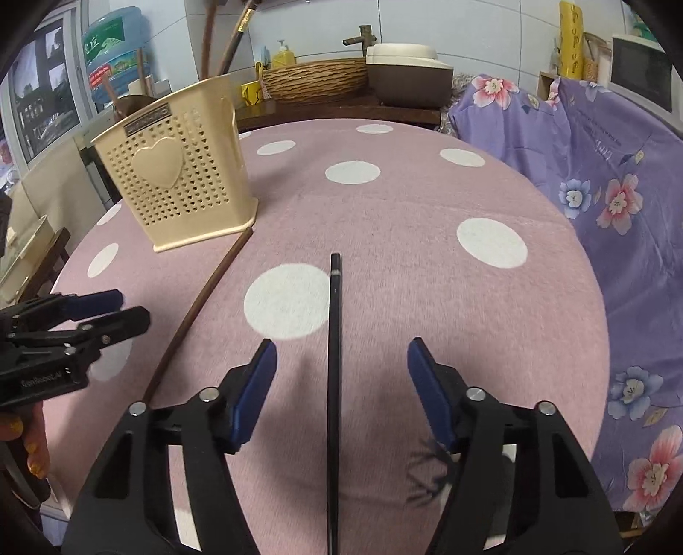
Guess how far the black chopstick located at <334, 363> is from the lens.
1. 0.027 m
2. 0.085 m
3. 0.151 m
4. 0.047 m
3.

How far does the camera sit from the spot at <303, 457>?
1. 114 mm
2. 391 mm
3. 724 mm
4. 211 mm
1.

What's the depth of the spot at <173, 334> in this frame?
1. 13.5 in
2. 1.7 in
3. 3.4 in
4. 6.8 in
4.

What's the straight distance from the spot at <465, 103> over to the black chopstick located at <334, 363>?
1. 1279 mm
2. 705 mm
2.

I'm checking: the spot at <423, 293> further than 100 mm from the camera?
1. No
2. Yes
2.

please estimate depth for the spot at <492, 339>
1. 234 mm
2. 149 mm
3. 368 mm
2.

